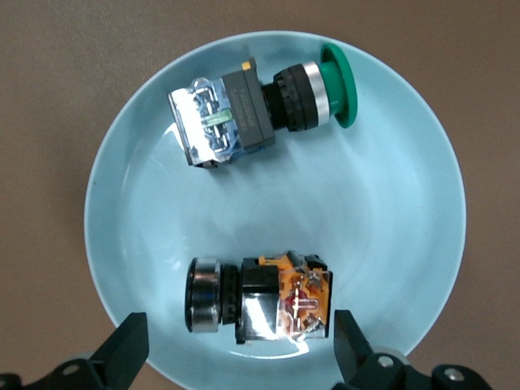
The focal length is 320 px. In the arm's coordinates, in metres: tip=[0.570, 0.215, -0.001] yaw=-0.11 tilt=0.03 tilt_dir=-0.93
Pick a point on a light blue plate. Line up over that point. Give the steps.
Light blue plate: pixel (382, 211)
Where the gripper would land: (242, 317)
Offset right in the picture: about 0.076 m
Offset up in the picture: about 0.053 m
Picture right, in the arm's axes = (cos(yaw), sin(yaw)) = (cos(-0.11), sin(-0.11)) = (0.994, -0.110)
Picture up, in the arm's axes = (-sin(yaw), cos(yaw)) = (0.110, 0.994)
Move = offset right * picture right + offset up * picture up = 0.076 * (0.994, -0.110) + 0.053 * (0.110, 0.994) = (0.081, 0.044) m
Target = tip + move = (0.570, 0.215) + (0.081, 0.044) = (0.651, 0.259) m
Length of the move = sqrt(0.081^2 + 0.044^2) = 0.092 m
Lined up before moving (within 0.02 m)? 0.092 >= 0.02, so no
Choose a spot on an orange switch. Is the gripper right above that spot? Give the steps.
Orange switch: pixel (259, 298)
Where the gripper would land: (242, 317)
Offset right in the picture: about 0.009 m
Offset up in the picture: about 0.019 m
Picture right, in the arm's axes = (cos(yaw), sin(yaw)) = (cos(-0.11), sin(-0.11)) = (0.994, -0.110)
Picture up, in the arm's axes = (-sin(yaw), cos(yaw)) = (0.110, 0.994)
Move = offset right * picture right + offset up * picture up = 0.009 * (0.994, -0.110) + 0.019 * (0.110, 0.994) = (0.011, 0.018) m
Target = tip + move = (0.570, 0.215) + (0.011, 0.018) = (0.581, 0.233) m
Length of the move = sqrt(0.011^2 + 0.018^2) = 0.021 m
Lined up (within 0.02 m)? 0.021 >= 0.02, so no
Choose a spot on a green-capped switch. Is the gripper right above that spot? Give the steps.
Green-capped switch: pixel (256, 110)
Where the gripper would land: (242, 317)
Offset right in the picture: about 0.009 m
Offset up in the picture: about 0.103 m
Picture right, in the arm's axes = (cos(yaw), sin(yaw)) = (cos(-0.11), sin(-0.11)) = (0.994, -0.110)
Picture up, in the arm's axes = (-sin(yaw), cos(yaw)) = (0.110, 0.994)
Move = offset right * picture right + offset up * picture up = 0.009 * (0.994, -0.110) + 0.103 * (0.110, 0.994) = (0.020, 0.101) m
Target = tip + move = (0.570, 0.215) + (0.020, 0.101) = (0.590, 0.316) m
Length of the move = sqrt(0.020^2 + 0.101^2) = 0.103 m
Lined up (within 0.02 m)? 0.103 >= 0.02, so no
